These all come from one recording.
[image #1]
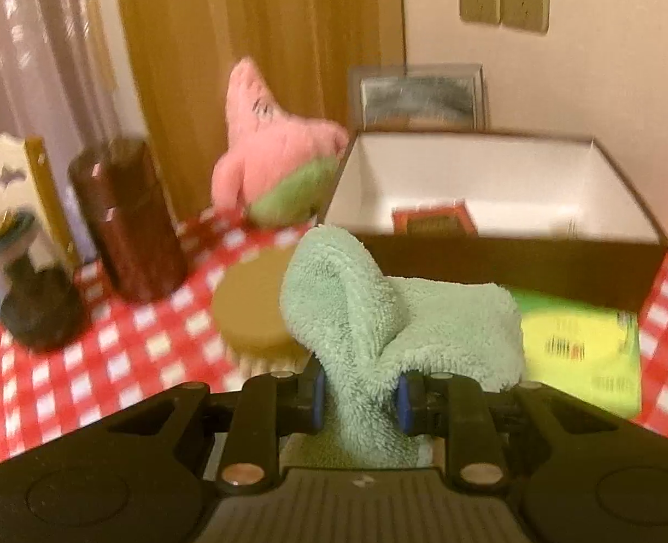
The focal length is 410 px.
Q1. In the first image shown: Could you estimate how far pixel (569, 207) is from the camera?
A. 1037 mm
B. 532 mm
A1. B.

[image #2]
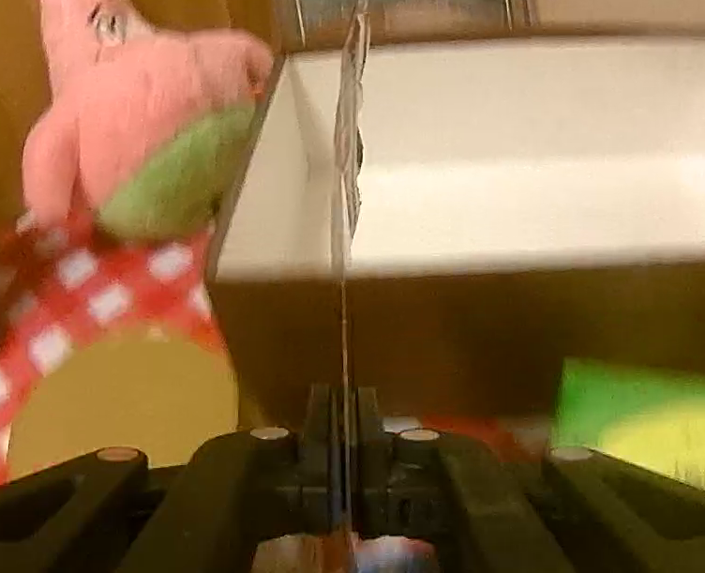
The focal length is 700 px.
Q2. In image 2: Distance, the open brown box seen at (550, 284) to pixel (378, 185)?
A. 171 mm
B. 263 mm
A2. B.

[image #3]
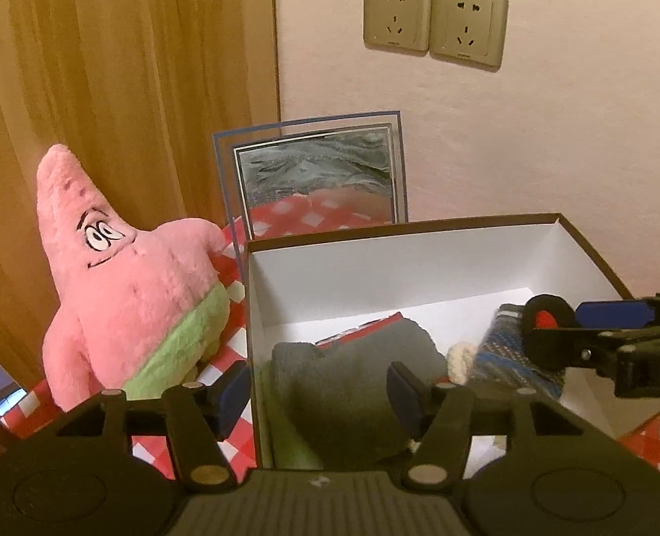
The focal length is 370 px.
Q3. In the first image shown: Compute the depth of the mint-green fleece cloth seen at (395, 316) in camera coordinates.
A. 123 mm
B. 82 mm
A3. A.

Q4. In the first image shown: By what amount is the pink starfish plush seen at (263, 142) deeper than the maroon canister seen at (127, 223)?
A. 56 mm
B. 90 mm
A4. B.

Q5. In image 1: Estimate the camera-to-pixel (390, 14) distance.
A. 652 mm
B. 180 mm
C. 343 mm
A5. A.

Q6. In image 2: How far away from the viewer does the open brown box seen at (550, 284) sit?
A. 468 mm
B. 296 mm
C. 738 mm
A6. B.

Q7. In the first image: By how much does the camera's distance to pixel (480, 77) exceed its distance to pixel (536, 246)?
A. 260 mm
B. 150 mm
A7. A.

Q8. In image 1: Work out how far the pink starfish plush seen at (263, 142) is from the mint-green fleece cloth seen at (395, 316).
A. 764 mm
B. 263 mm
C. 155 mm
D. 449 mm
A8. D.

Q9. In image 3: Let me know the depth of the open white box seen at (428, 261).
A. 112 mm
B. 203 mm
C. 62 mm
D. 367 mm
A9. D.

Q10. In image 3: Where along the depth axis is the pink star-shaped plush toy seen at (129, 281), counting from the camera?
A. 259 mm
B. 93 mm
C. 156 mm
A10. A.

